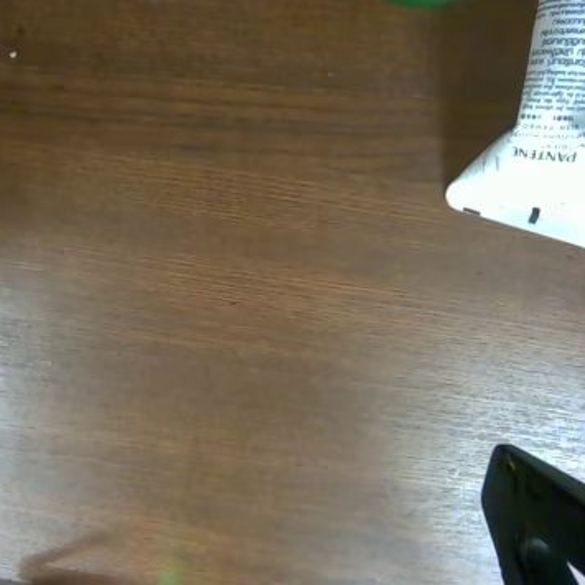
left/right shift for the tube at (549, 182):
12.6 cm to the right
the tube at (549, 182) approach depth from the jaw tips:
13.2 cm
